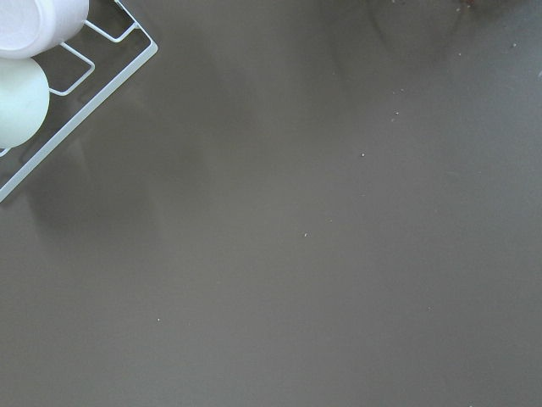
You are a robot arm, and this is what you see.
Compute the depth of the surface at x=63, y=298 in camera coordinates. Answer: Depth: 0.389 m.
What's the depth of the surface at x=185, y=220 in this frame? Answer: About 0.379 m from the camera.
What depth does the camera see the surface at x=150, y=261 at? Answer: The depth is 0.382 m.
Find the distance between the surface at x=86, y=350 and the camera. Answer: Roughly 0.386 m from the viewpoint.
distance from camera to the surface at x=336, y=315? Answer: 0.367 m from the camera.
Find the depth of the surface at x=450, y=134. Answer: The depth is 0.359 m.
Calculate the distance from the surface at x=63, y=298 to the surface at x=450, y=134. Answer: Best guess: 0.402 m.
